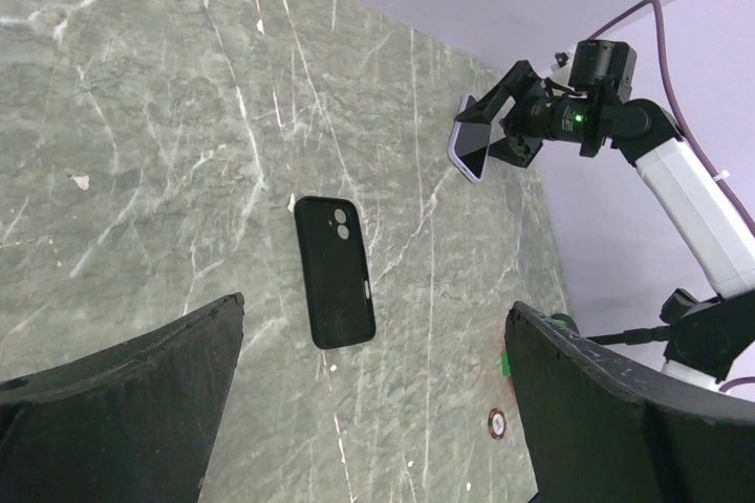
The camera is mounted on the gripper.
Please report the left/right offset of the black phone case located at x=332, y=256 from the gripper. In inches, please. 2.2 in left.
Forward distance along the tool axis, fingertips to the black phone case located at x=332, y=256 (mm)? 210 mm.
